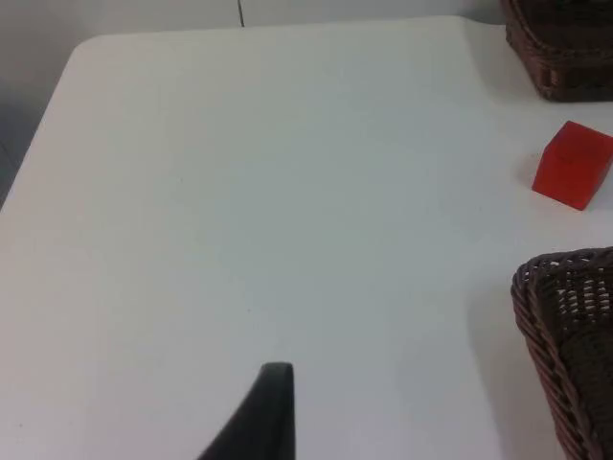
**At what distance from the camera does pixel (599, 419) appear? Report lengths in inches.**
about 15.5 in

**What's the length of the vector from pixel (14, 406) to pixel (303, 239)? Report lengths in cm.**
about 25.9 cm

